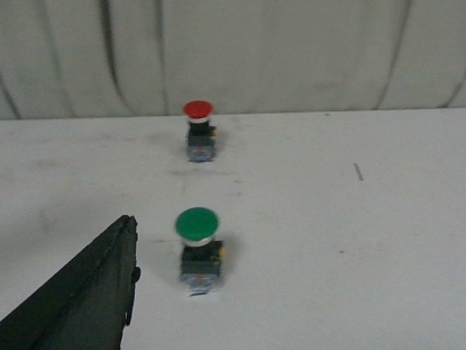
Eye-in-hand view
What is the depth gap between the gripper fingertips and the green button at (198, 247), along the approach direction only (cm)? Ignoring sideways offset, the green button at (198, 247) is ahead of the fingertips along the gripper's axis by 20.0 centimeters.
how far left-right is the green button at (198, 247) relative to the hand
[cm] With respect to the gripper tips, the lateral displacement of the green button at (198, 247) is 6.7 centimeters to the left.
